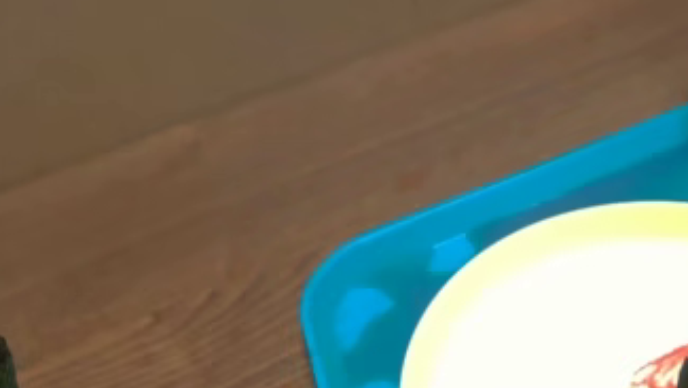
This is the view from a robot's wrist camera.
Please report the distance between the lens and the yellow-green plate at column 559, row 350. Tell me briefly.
29 cm or so.
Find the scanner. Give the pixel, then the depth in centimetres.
I can't spot any scanner.
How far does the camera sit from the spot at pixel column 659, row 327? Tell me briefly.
Close to 29 cm.
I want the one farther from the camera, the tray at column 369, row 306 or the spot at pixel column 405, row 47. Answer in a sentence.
That's the spot at pixel column 405, row 47.
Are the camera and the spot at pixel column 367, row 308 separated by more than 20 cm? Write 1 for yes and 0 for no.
1
